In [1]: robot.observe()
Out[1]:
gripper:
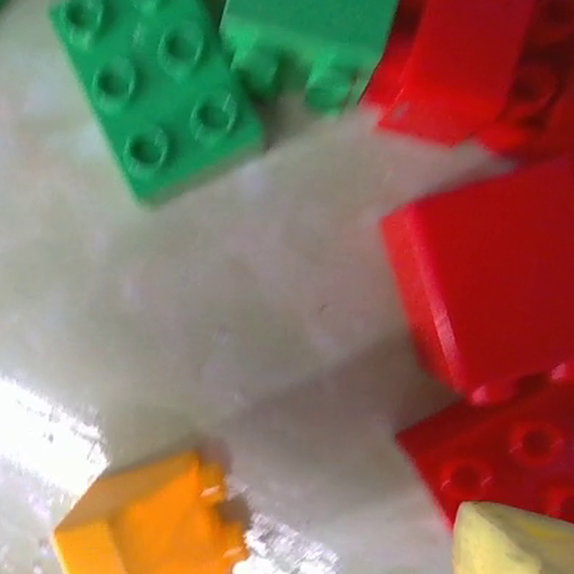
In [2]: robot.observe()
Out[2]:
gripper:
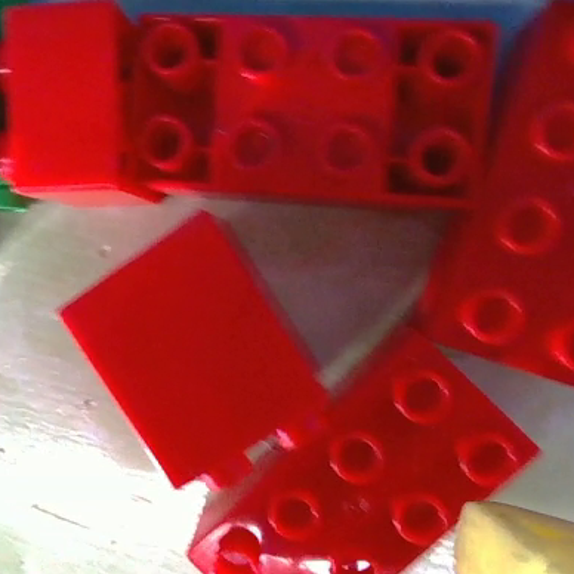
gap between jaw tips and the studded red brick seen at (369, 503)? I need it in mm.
About 31 millimetres straight-line.
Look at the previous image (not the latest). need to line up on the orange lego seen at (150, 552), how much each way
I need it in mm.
The offset is 15 millimetres left and 28 millimetres down.
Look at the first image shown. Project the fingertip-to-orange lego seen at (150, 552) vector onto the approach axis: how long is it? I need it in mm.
22 millimetres ahead.
